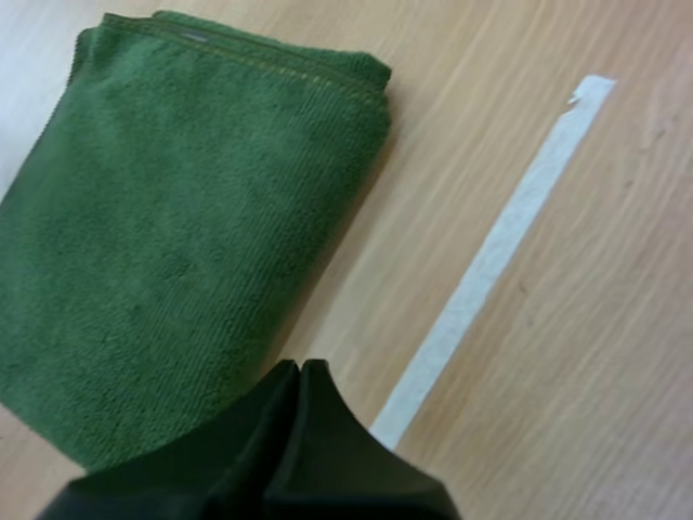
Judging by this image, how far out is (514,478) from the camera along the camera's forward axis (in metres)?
0.15

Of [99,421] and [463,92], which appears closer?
[99,421]

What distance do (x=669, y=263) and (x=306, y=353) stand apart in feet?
0.47

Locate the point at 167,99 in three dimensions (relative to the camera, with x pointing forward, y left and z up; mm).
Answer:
(197, 87, 78)

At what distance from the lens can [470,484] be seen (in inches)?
5.95

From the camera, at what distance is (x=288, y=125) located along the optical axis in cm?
17.2

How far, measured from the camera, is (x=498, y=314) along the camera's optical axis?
162 mm

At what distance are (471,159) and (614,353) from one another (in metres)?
0.09

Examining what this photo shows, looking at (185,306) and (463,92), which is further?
(463,92)

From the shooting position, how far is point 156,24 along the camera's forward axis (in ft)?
0.71

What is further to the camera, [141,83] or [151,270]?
[141,83]

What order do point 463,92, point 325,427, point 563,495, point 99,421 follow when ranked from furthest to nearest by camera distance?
1. point 463,92
2. point 99,421
3. point 563,495
4. point 325,427

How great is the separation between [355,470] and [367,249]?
128 mm

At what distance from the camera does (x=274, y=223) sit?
0.16m

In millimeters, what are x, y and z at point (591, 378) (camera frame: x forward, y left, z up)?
(149, -86, -41)

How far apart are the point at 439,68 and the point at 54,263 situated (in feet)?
0.65

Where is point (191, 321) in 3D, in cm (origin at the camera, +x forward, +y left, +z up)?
(16.3, 6.2, -2.2)

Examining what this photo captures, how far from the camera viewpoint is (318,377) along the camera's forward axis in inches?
3.99

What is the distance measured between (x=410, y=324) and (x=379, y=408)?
3.6cm

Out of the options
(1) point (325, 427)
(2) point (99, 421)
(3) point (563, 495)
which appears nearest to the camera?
(1) point (325, 427)

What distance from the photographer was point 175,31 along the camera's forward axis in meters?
0.21

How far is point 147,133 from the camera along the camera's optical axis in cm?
19.6
